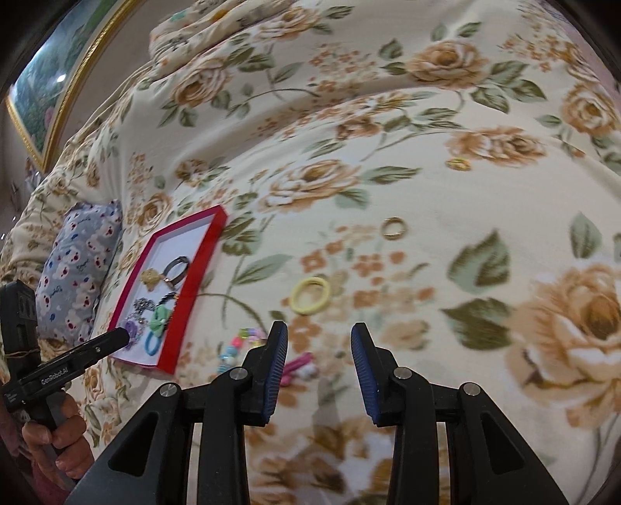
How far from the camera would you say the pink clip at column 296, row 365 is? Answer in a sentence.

From the lens, the pink clip at column 296, row 365 is about 0.169 m away.

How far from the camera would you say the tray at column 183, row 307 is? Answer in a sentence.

From the lens, the tray at column 183, row 307 is about 0.271 m away.

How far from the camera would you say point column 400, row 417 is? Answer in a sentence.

From the lens, point column 400, row 417 is about 0.064 m away.

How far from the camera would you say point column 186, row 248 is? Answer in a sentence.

From the lens, point column 186, row 248 is about 0.394 m away.

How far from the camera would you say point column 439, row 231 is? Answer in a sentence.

From the lens, point column 439, row 231 is about 0.191 m away.

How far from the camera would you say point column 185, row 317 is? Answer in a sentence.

From the lens, point column 185, row 317 is about 0.270 m away.

